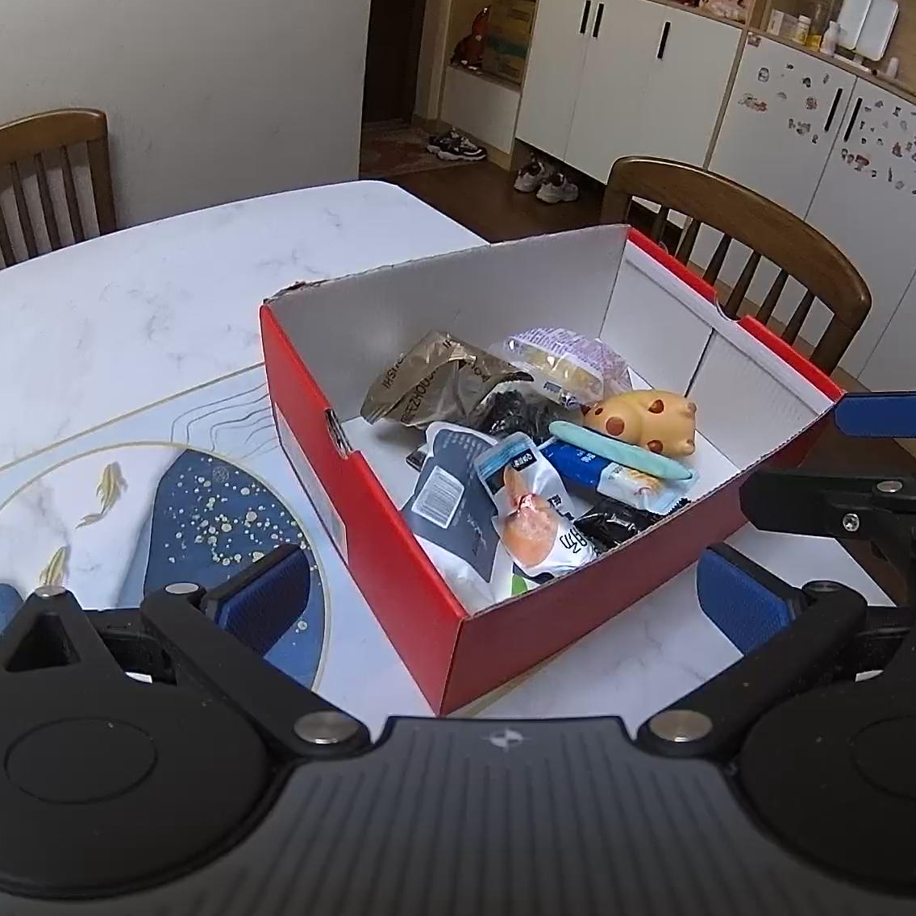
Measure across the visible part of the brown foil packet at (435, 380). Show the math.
Real size ≈ 5.3 cm
Edges: (414, 346), (462, 422)
Apparent size = √((462 - 414)² + (422 - 346)²) = 90 px
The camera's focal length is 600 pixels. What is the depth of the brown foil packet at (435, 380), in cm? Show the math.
Depth = focal length · real size / apparent size = 600 · 5.3 / 90 = 35.3 cm
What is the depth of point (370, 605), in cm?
30.0
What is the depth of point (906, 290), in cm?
150.4
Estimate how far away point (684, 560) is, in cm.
31.7
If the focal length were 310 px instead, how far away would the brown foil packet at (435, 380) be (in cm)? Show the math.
Depth = focal length · real size / apparent size = 310 · 5.3 / 90 = 18.3 cm
